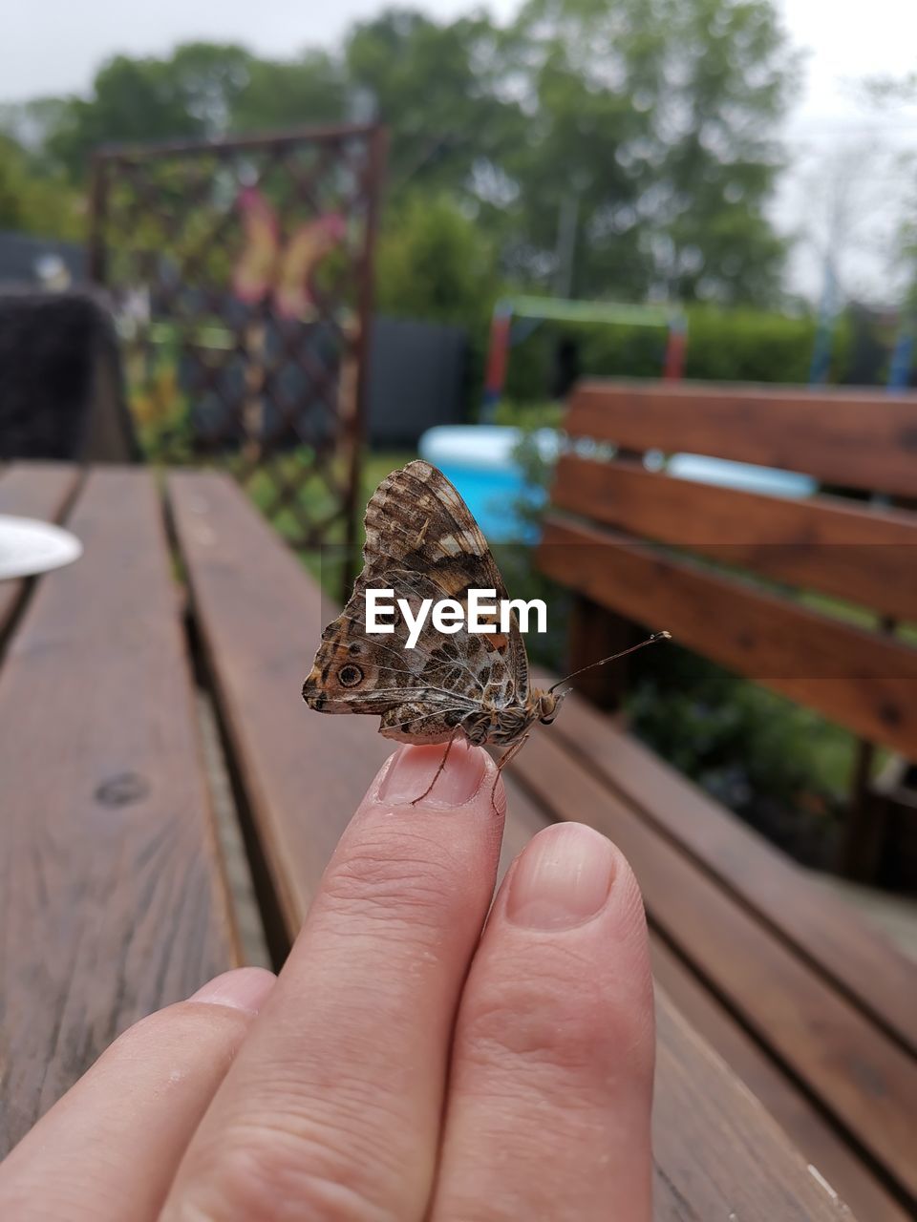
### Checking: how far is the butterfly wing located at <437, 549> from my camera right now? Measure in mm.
144 millimetres

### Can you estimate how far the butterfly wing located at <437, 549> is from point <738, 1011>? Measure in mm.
87 millimetres

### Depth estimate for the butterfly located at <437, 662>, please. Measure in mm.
142 millimetres

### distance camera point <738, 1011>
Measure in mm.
184 millimetres

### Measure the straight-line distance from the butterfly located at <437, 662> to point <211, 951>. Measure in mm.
51 millimetres

